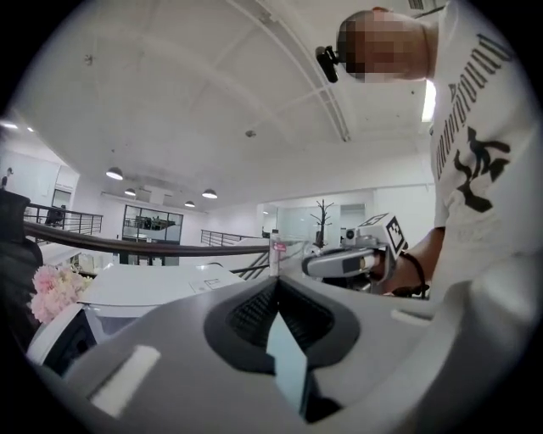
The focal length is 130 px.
Question: what depth is the point at (214, 251) at
(in metres) Round it.
Answer: 0.9 metres

Question: Find the depth of the point at (358, 187). (in metres) Round it.
Answer: 2.4 metres

Question: Tell me how far into the scene the point at (382, 139) sits, measured from the camera. (in metres) Round it.
Answer: 2.1 metres

Question: Which one is closer up, the point at (228, 186) or the point at (340, 203)?
Answer: The point at (340, 203)

Question: How far back from the lens is the point at (250, 259)? (in metres) Round it.
Answer: 3.1 metres

Question: From the camera, how far is the point at (273, 177)? (in metres) Round it.
Answer: 3.9 metres

